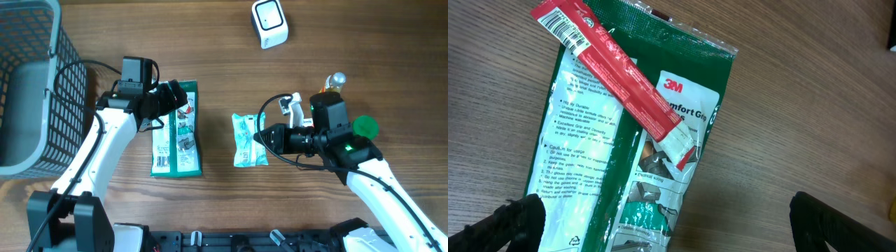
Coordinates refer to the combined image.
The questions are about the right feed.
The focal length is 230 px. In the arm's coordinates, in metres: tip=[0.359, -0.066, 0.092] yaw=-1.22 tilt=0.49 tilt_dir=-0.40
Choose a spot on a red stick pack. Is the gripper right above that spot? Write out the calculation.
Red stick pack: pixel (605, 56)
Going straight down, the gripper lands at: (631, 156)
Error right in the image ≈ -0.019 m
Error up in the image ≈ 0.075 m
Image right, in the arm's axes = (cos(yaw), sin(yaw)) = (cos(-1.22), sin(-1.22)) = (0.344, -0.939)
Image up, in the arm's axes = (-sin(yaw), cos(yaw)) = (0.939, 0.344)
Move = error right × image right + error up × image up = -0.019 × (0.344, -0.939) + 0.075 × (0.939, 0.344) = (0.064, 0.044) m
Target = tip + move = (0.359, -0.066) + (0.064, 0.044) = (0.423, -0.022) m
Length of the move = √(0.064² + 0.044²) = 0.078 m
Lined up (within 0.02 m)? 0.078 ≥ 0.02, so no
